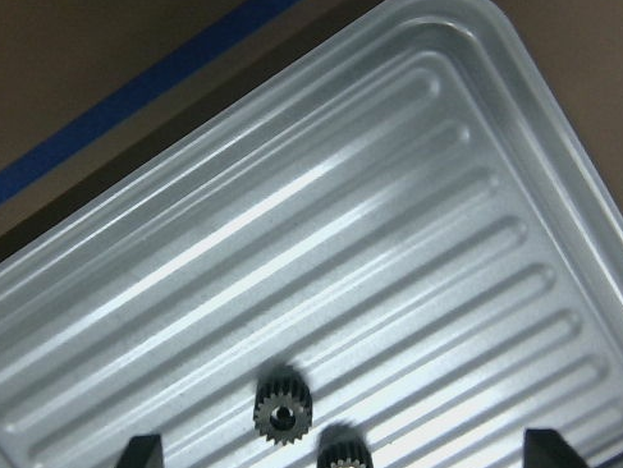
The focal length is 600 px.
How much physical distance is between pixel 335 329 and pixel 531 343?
7.2 centimetres

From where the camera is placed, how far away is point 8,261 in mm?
206

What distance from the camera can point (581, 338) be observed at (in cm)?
21.9

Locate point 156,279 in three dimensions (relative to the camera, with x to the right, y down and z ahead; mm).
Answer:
(-57, 17, 216)

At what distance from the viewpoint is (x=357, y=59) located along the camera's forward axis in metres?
0.200

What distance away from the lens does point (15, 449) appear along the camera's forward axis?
22.8cm

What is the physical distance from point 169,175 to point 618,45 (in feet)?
0.525

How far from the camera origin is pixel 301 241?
8.40 inches

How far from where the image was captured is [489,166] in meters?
0.208

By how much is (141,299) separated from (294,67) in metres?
0.100

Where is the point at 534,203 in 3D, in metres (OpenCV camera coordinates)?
(0.078, -0.011, 0.210)

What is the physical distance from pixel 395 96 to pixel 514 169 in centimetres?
4.8

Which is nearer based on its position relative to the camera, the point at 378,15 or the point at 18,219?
the point at 378,15

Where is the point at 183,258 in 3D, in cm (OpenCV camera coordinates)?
(-4.6, 0.9, 21.4)

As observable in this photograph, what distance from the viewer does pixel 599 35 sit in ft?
0.665

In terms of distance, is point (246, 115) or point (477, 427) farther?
point (477, 427)

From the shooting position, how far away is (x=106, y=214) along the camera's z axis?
21.1 cm

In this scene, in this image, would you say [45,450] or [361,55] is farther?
[45,450]

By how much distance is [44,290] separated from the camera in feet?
0.711

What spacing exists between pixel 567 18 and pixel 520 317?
10.5 cm

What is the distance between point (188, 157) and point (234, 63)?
0.036 metres
